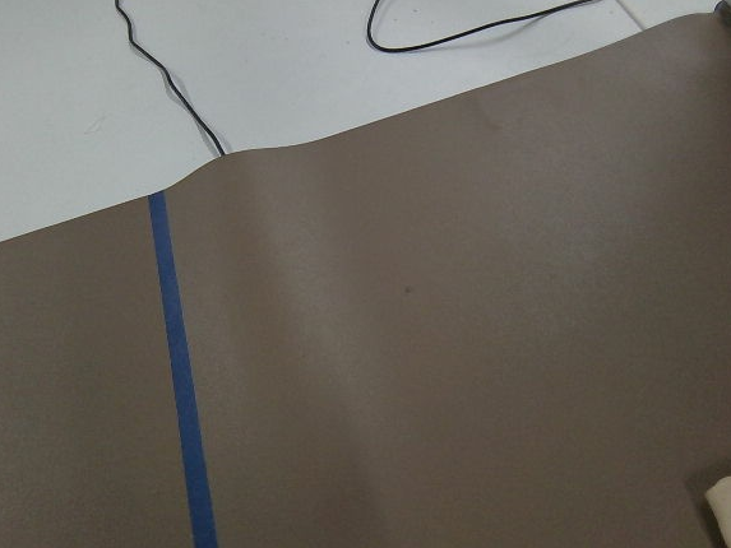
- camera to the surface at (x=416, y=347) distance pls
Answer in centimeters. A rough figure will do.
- Roughly 29 centimeters.
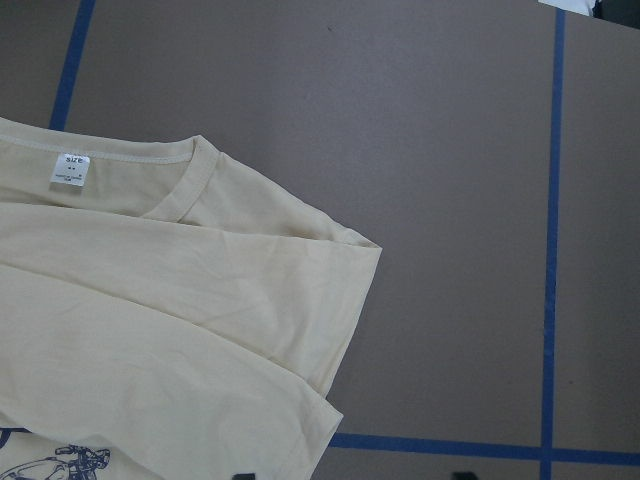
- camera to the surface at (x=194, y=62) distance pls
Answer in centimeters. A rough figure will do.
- Roughly 36 centimeters.
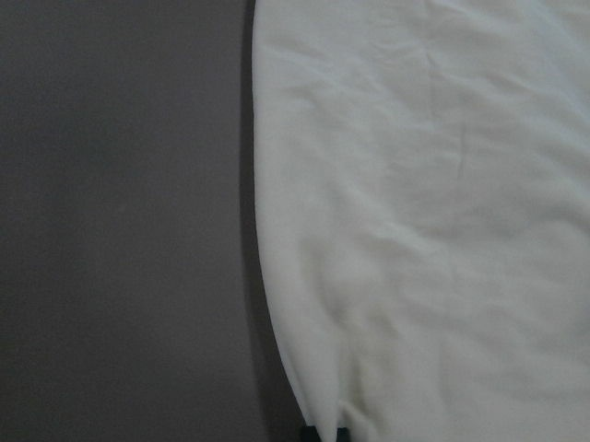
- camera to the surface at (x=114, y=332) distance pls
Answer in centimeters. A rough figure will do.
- Roughly 16 centimeters.
